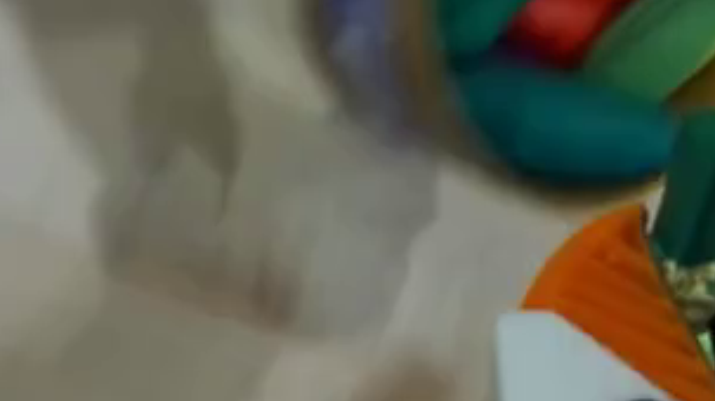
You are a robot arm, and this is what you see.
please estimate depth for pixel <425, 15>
approximately 0.230m
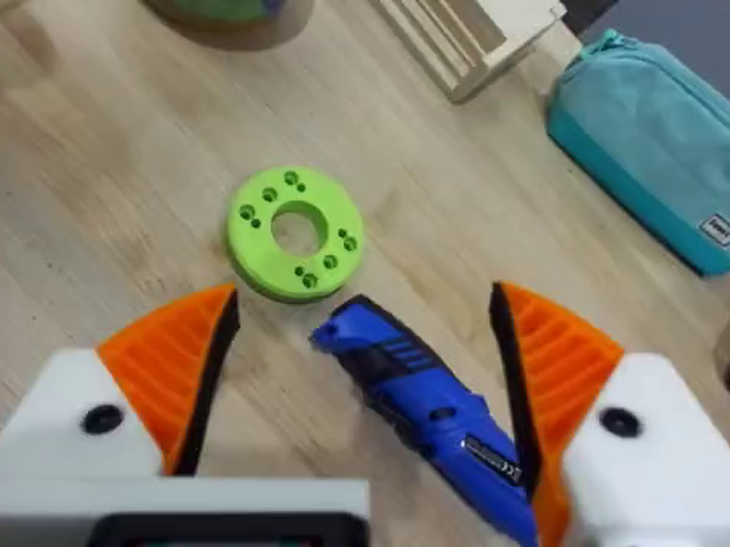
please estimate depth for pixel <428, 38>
approximately 0.445m
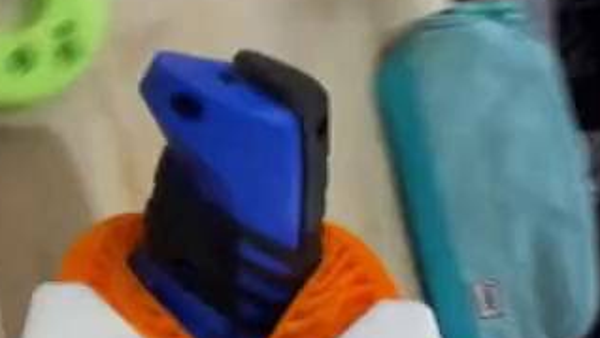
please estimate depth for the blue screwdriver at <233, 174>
approximately 0.153m
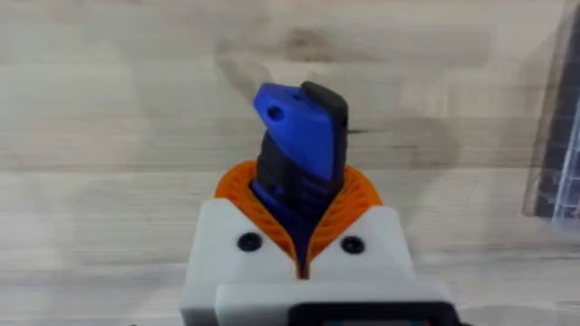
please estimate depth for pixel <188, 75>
approximately 0.285m
